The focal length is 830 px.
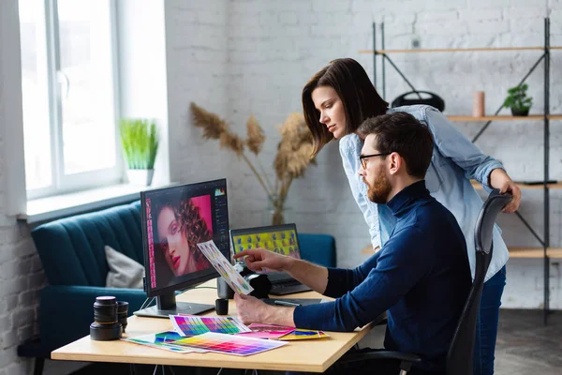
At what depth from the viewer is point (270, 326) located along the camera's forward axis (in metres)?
2.37

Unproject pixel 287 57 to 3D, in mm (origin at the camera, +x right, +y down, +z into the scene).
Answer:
(42, -896, 5723)

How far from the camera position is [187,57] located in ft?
17.0

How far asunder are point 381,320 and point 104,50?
2.94 meters

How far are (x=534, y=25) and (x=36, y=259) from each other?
346 cm

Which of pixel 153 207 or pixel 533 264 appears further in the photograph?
pixel 533 264

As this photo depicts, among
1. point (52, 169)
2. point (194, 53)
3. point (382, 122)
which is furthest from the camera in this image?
point (194, 53)

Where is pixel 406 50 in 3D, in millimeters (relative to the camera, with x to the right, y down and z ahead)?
(827, -901, 5438)

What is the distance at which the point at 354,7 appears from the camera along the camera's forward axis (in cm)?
559

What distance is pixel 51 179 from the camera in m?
4.29

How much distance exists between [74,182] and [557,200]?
3.10 m

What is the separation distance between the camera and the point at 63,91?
4.33 meters

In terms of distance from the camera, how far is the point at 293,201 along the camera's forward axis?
5816mm

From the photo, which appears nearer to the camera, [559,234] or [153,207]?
[153,207]

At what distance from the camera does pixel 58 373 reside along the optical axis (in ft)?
13.1

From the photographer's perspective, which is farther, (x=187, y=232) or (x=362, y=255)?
(x=362, y=255)

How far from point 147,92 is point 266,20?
120 centimetres

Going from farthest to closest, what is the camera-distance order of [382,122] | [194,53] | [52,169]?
[194,53], [52,169], [382,122]

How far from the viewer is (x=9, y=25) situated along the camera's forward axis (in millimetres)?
3541

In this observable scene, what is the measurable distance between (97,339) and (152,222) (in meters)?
0.40

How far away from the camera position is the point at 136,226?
4270mm

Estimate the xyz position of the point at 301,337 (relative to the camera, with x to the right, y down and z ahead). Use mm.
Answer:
(55, 409, 2254)

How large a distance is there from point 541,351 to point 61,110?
293 centimetres
